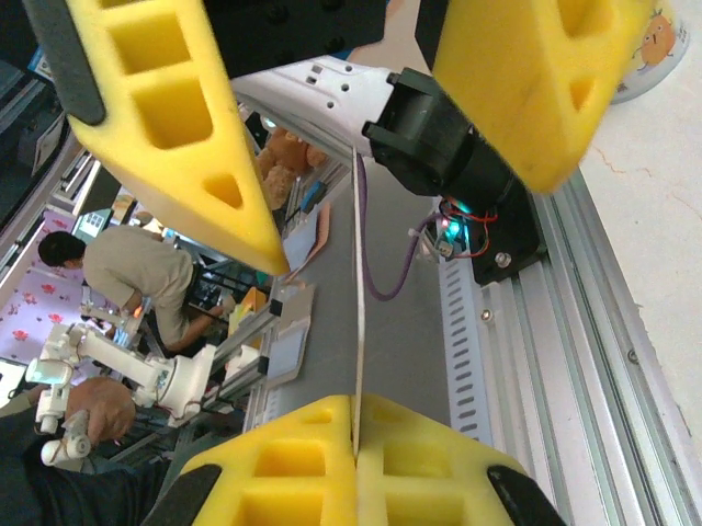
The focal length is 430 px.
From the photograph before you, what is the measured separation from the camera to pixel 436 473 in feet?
0.23

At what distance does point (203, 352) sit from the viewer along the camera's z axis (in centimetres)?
95.9

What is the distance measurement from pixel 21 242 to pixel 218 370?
334.2 cm

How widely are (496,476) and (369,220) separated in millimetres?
599

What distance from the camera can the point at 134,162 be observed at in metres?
0.07

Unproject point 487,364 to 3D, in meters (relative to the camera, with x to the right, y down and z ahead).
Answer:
(0.114, 0.084, 0.355)

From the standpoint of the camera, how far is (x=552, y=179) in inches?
3.42

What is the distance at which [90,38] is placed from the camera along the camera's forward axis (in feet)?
0.22

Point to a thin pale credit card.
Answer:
(360,285)

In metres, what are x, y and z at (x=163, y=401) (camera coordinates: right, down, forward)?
(-0.387, 0.291, 0.898)

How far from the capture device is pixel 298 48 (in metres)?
0.13

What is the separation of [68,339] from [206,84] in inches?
32.86

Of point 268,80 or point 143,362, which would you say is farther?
point 143,362

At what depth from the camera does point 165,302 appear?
105.27 inches

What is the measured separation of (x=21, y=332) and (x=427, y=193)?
4414 mm

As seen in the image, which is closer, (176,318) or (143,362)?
(143,362)

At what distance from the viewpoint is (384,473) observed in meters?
0.07

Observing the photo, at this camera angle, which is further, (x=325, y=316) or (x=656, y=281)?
(x=325, y=316)
